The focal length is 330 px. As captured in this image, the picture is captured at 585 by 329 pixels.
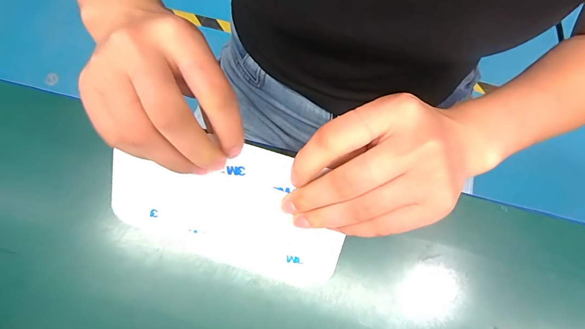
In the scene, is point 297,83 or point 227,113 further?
point 297,83

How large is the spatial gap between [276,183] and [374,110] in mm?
77

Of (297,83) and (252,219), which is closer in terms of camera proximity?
(252,219)

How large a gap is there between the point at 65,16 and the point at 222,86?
54.84 inches

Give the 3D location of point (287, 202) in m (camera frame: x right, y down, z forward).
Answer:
(-0.003, 0.023, 0.205)

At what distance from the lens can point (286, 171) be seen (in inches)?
8.03

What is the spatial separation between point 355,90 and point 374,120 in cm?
14.4

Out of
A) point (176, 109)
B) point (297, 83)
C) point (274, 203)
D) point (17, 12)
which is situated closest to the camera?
point (176, 109)

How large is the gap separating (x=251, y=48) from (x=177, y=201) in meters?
0.195

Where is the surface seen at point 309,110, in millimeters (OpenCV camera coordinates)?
(18, -59, 360)

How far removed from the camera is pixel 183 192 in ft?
0.738

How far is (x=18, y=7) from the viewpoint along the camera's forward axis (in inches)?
46.52

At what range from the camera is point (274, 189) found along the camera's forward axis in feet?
0.690

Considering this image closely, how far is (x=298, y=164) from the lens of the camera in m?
0.186

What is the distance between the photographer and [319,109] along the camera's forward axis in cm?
35.1

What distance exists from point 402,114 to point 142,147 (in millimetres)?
134

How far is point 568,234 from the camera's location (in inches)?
16.45

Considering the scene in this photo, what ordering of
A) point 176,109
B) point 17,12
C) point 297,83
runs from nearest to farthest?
point 176,109 < point 297,83 < point 17,12

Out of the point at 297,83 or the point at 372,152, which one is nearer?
the point at 372,152

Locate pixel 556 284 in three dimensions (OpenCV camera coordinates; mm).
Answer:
(341, 156, 410)

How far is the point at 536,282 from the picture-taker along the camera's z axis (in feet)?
1.405

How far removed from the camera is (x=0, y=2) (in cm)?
116.4
